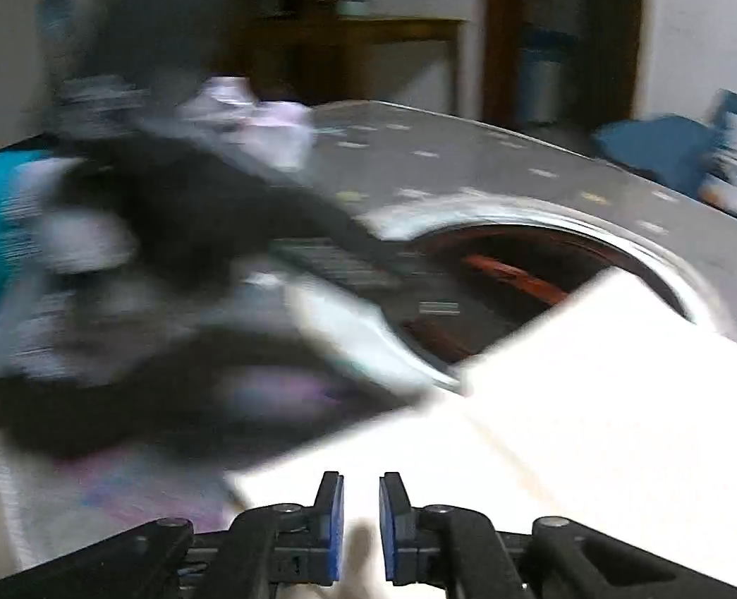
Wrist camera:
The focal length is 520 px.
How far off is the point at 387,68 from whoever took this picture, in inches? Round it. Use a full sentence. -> Measured from the camera, the point at 387,68 is 112 in away.
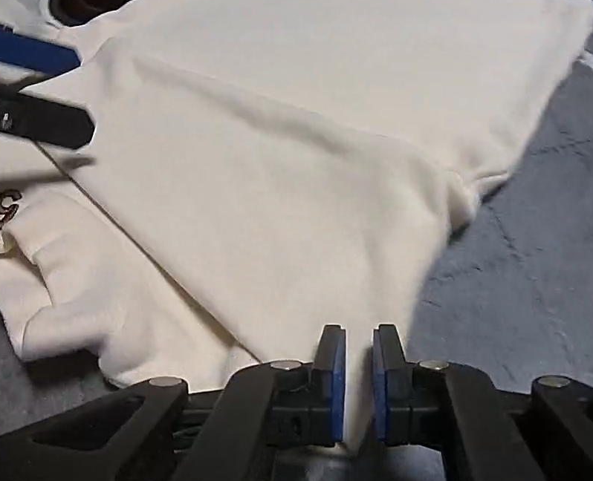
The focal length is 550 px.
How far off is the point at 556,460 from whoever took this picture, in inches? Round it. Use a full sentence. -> Measured from the camera, the point at 556,460 is 3 in away.
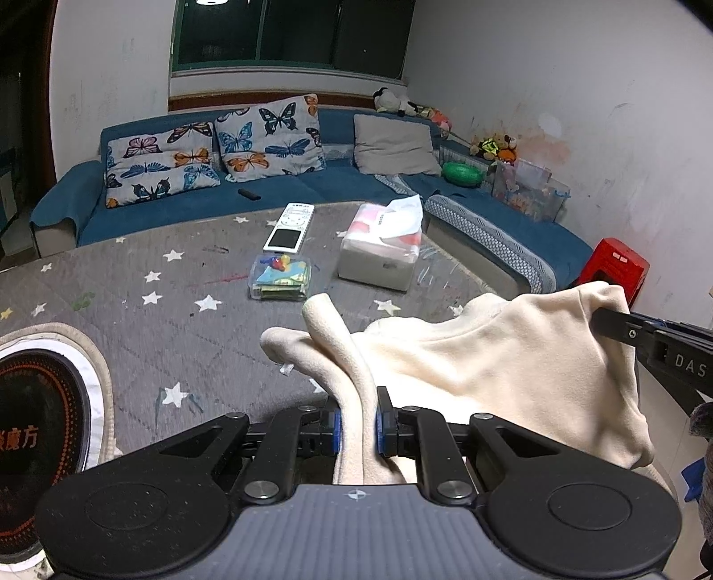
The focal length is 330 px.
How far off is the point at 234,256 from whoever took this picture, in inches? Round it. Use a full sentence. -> Measured from the camera, the point at 234,256 is 16 in away.
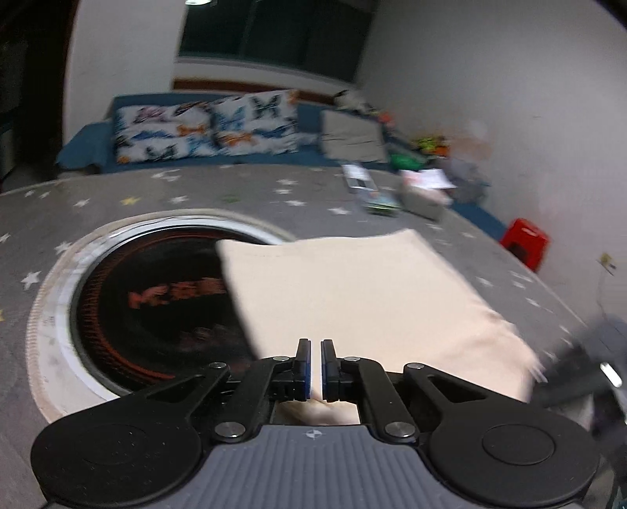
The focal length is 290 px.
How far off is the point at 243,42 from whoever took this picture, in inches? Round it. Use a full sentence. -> Measured from the camera, the point at 243,42 is 80 in away.
